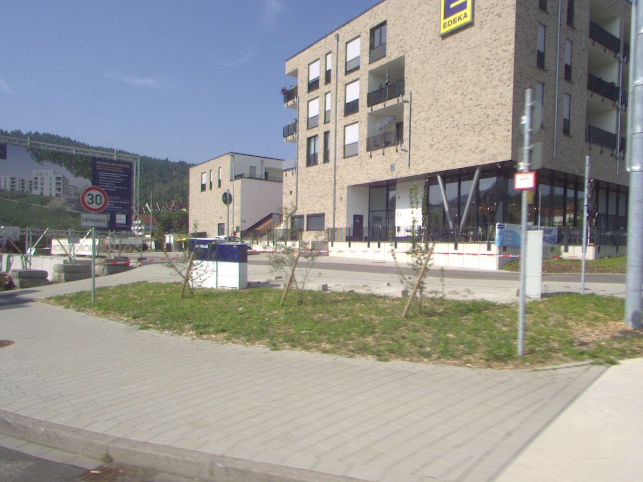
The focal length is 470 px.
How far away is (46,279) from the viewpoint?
64.0 ft

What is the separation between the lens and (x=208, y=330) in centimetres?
741

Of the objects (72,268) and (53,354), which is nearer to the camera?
(53,354)

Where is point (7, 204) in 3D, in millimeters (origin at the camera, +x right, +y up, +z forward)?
(-11940, 1300, 19256)

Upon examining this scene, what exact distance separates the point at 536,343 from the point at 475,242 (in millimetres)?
17609

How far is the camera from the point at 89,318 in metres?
9.40

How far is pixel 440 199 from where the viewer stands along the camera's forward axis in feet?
106

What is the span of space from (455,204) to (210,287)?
20.5 metres

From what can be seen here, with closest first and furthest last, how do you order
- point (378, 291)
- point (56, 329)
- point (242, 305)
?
1. point (56, 329)
2. point (242, 305)
3. point (378, 291)

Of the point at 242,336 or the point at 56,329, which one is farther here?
the point at 56,329

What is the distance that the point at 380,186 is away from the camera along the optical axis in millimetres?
36202

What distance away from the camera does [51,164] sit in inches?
798

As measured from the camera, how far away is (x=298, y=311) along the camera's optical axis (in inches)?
343

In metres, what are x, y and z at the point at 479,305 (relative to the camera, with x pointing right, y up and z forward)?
(3.07, -1.20, 8.77)

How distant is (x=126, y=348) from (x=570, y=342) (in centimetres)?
614

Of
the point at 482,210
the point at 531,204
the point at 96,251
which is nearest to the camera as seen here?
the point at 531,204

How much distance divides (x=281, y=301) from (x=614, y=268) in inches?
646

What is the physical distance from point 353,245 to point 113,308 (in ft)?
67.2

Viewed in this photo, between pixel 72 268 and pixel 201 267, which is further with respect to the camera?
pixel 72 268

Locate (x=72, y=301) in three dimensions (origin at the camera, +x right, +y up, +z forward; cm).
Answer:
(-619, -147, 1232)

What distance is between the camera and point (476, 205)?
28.1m

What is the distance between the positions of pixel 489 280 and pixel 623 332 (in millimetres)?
8760

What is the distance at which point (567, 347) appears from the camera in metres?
6.16
